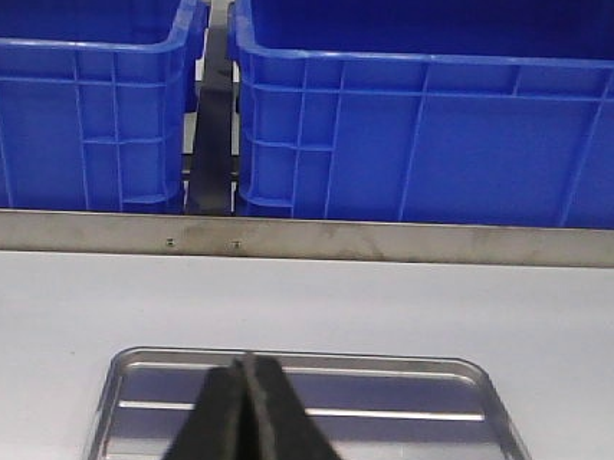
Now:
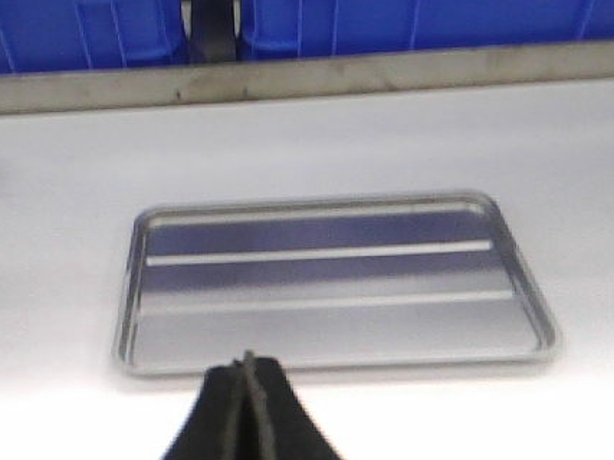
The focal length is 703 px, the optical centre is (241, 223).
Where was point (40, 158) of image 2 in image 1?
[23, 291]
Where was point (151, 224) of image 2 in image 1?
[128, 366]
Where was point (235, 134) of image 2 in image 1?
[223, 284]
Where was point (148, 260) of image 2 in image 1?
[121, 403]
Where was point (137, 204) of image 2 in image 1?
[116, 345]
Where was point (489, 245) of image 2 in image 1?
[481, 418]
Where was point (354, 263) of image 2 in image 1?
[339, 424]
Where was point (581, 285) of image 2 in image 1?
out of view
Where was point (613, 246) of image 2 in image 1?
[608, 430]
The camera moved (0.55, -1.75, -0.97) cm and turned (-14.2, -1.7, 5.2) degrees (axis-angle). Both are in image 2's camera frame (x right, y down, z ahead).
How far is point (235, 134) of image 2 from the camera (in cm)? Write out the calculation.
In image 1: (223, 284)
Lens distortion: small
Corrected for the turn = (223, 284) rotated by (14.2, 1.7, -5.2) degrees = (242, 109)
Disparity in y = 109 - 134 = -25 px
Pixels from centre = 109 - 223 = -114 px
Depth = (focal length × move down - pixels from centre × move ahead) / disparity = (703 × (-1.75) - (-114) × (-0.97)) / (-25) = (-1230.25 - 110.58) / (-25) = -1340.83 / (-25) = 53.6 cm
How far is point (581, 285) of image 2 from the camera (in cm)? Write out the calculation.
In image 1: out of view, so can't triangulate
Estimated depth ≈ 40.0 cm
